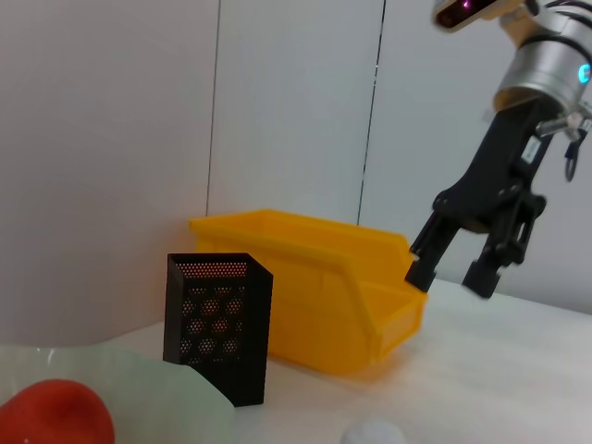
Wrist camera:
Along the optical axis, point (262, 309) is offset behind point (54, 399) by 119 millimetres.
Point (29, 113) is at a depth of 446 millimetres.
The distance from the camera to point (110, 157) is 520 millimetres.
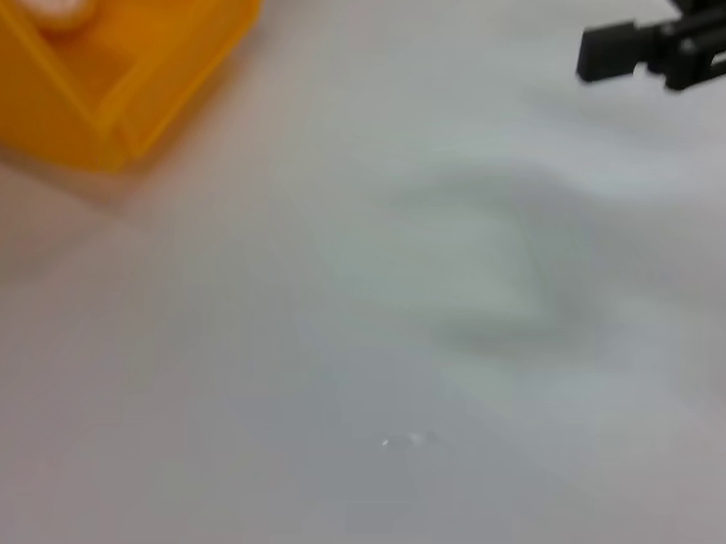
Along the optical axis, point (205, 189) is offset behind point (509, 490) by 66 millimetres.
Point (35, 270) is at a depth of 333 millimetres.
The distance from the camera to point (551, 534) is 290 millimetres.
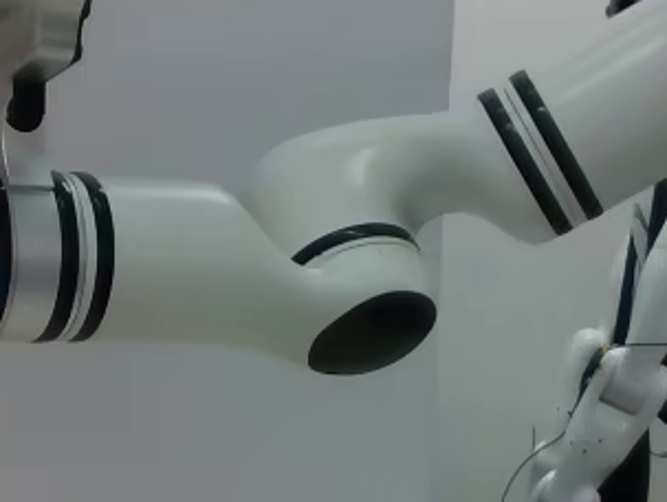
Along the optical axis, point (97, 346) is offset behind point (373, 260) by 244 millimetres.
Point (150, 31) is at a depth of 862 millimetres.
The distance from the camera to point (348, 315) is 609 millimetres.
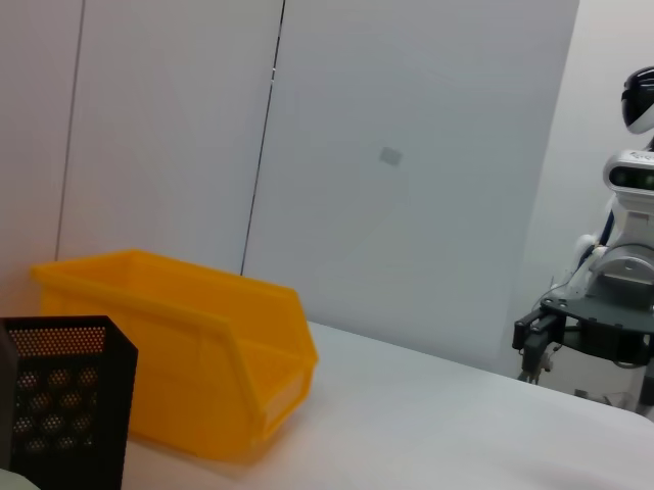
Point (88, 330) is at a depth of 453 millimetres.
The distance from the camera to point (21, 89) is 506 millimetres.
